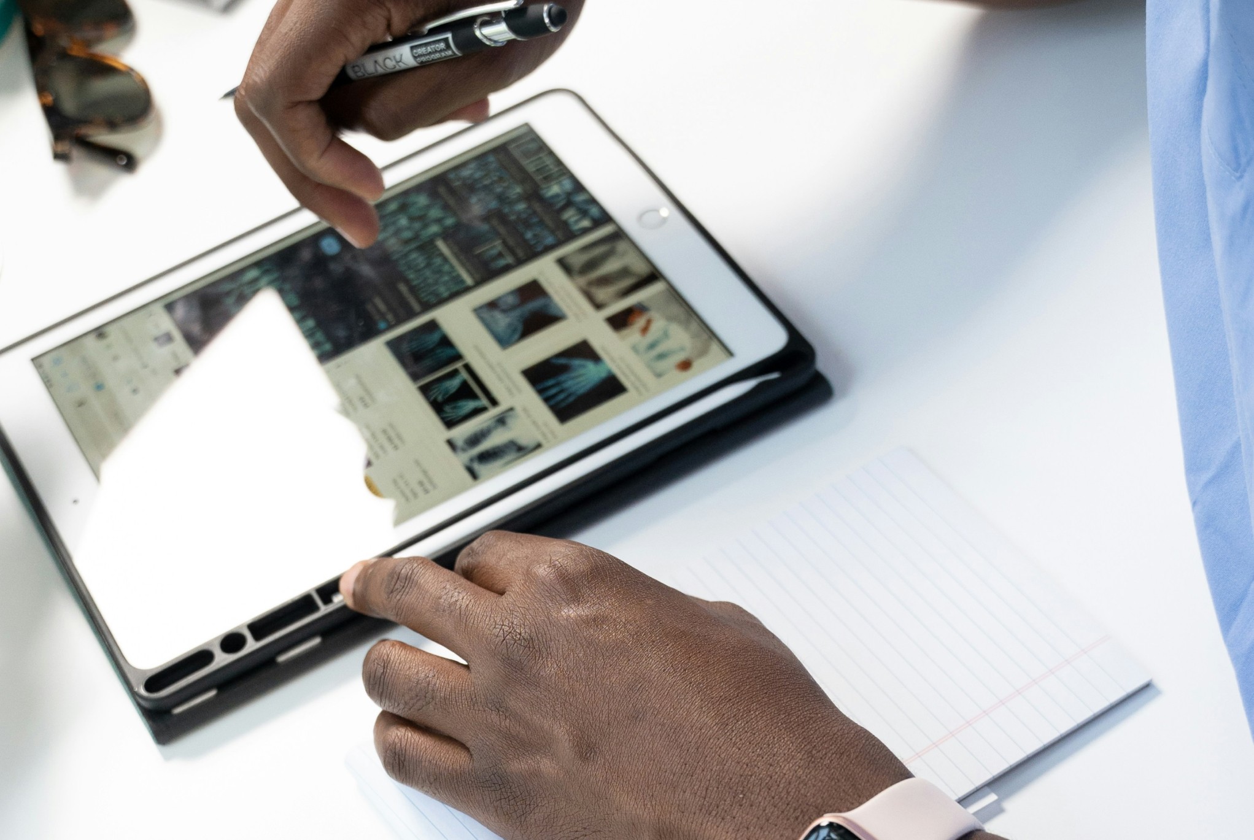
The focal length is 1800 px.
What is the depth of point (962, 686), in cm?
48.6
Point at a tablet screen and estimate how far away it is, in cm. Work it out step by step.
Pixel: (430, 326)
Edge pixels: (39, 371), (681, 296)
Size in pixels = √((681 − 39)² + (371 − 296)²) = 646 px
True size ≈ 20.0 cm
Distance = focal length × true size / size in pixels = 1800 × 20.0 / 646 = 55.7 cm
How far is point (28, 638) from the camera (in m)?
0.52
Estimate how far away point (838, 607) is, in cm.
50.4
